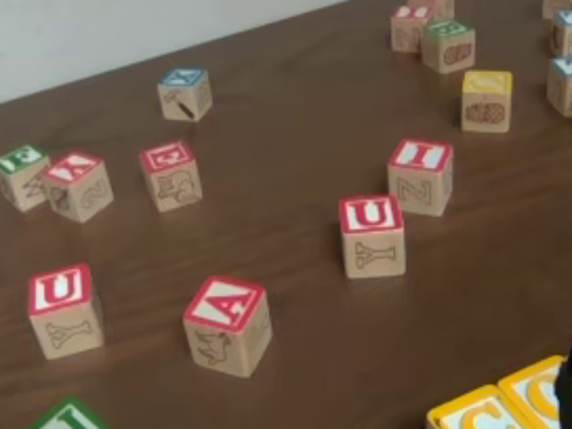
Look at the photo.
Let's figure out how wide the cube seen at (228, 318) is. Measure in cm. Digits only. 4.1
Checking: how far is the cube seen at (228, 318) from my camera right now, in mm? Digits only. 297
